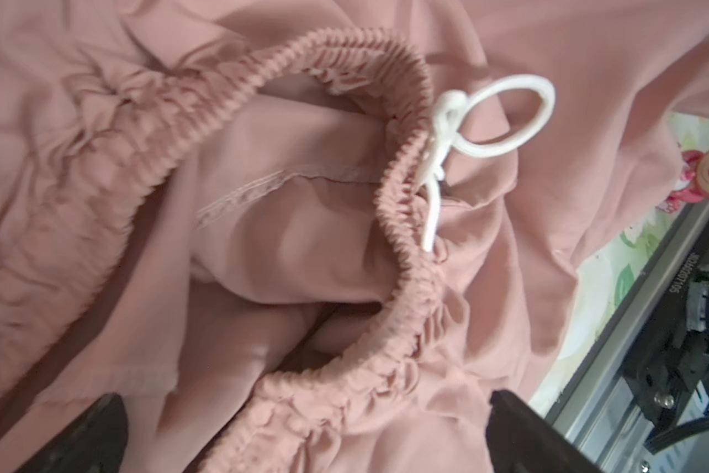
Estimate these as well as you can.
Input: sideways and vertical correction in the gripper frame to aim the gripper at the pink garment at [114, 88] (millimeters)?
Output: 62 mm left, 65 mm up
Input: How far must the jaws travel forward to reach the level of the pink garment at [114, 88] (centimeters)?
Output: 6.4 cm
